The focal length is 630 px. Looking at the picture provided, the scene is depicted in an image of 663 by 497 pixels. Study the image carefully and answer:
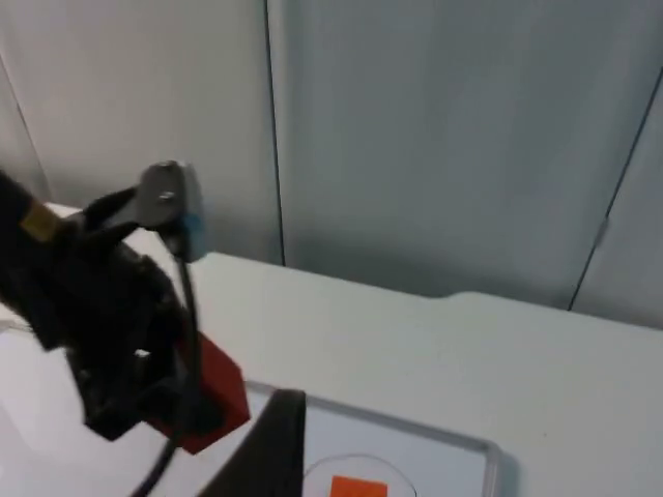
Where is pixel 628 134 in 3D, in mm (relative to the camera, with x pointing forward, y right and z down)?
(641, 300, -134)

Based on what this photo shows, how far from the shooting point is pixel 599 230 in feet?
2.401

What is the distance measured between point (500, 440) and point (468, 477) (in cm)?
6.3

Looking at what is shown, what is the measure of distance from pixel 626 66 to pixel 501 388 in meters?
0.354

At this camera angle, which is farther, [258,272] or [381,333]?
[258,272]

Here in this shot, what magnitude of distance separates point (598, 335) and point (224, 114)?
0.531m

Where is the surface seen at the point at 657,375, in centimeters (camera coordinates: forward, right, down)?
(73.0, 37.4, 12.5)

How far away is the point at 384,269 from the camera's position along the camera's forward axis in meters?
0.882

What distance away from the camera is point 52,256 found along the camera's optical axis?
315mm

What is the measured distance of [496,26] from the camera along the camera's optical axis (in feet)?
1.993

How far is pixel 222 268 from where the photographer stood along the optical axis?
0.843m

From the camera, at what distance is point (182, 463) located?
62.3cm

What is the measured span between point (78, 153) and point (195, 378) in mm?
672

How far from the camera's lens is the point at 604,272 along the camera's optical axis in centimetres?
77.2

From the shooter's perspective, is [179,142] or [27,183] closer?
[179,142]

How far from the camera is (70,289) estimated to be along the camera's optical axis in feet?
1.064

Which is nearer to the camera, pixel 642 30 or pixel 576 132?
pixel 642 30

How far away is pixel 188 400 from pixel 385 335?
1.418 feet

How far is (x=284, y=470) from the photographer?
0.085 m

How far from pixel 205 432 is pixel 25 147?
72.4 cm

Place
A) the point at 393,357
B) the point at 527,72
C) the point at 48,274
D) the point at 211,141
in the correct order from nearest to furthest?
the point at 48,274 < the point at 527,72 < the point at 393,357 < the point at 211,141

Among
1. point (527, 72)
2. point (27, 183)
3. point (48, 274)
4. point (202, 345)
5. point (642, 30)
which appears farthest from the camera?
point (27, 183)

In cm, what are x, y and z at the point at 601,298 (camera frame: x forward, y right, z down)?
(80.2, 34.1, 4.0)
